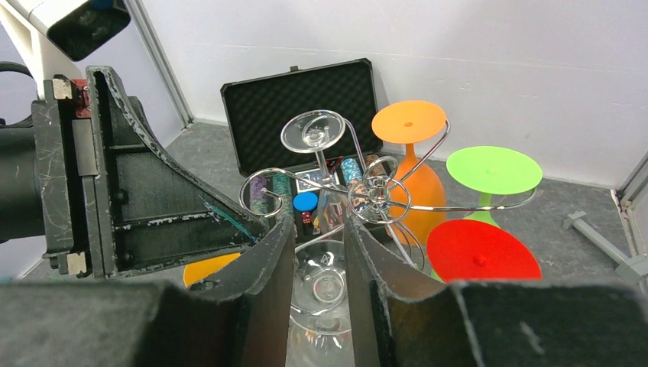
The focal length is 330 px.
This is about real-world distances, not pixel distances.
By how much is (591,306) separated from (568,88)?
2.463 ft

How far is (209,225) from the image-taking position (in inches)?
7.21

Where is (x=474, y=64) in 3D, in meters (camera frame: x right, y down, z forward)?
(0.302, -0.239, 0.654)

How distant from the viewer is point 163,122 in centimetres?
103.4

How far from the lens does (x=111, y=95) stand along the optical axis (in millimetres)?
161

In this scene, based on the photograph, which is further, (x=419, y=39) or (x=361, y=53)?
(x=361, y=53)

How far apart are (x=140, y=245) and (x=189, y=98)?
0.98 metres

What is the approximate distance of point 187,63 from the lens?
3.098 ft

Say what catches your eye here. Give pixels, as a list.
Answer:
- open black chip case (306, 108)

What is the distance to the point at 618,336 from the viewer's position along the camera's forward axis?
3.1 centimetres

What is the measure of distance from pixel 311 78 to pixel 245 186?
27.7 centimetres

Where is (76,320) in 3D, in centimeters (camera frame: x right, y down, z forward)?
(-2.4, 1.3, 3.2)

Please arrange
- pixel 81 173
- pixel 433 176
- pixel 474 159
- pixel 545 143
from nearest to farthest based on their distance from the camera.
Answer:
pixel 81 173 → pixel 474 159 → pixel 433 176 → pixel 545 143

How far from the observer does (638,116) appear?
0.60 metres

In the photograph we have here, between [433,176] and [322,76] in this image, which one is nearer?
[433,176]

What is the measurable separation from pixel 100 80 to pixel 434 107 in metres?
0.30

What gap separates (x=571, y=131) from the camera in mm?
660

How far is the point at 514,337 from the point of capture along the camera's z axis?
3.1 cm
